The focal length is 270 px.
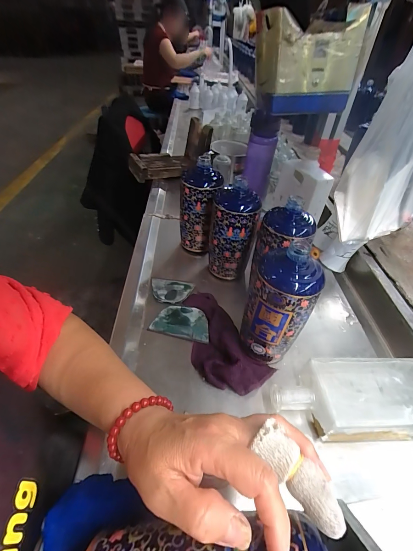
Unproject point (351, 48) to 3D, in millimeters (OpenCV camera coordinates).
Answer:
(228, -356, 431)

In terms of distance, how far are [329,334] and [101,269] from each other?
4.489 feet

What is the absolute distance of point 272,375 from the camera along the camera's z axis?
405 millimetres

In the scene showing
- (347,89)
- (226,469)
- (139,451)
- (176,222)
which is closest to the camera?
(226,469)

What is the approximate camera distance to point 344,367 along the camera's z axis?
371 millimetres

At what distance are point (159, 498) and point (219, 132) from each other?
114.4 centimetres

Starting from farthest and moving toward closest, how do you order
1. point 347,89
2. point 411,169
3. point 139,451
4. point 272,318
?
point 347,89, point 411,169, point 272,318, point 139,451

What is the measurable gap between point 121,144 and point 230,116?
1.456 ft

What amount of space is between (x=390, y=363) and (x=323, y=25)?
1.660ft

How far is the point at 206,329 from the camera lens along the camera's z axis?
437 mm

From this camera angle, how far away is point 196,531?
152 mm

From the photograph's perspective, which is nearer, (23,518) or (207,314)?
(23,518)

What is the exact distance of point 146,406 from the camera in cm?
23.3

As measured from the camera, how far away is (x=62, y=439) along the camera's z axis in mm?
283

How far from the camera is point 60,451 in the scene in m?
0.277

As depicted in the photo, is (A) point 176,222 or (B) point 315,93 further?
(A) point 176,222

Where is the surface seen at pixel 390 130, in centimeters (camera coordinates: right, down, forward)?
(22.5, -17.7, 33.5)

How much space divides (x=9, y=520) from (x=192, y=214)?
46.0 cm

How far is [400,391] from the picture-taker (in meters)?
0.346

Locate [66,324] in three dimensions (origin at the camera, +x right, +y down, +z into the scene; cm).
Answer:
(-16.9, 5.9, 33.0)

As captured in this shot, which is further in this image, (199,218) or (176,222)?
(176,222)

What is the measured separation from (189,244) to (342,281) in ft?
1.096

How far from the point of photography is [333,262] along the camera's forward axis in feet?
1.910
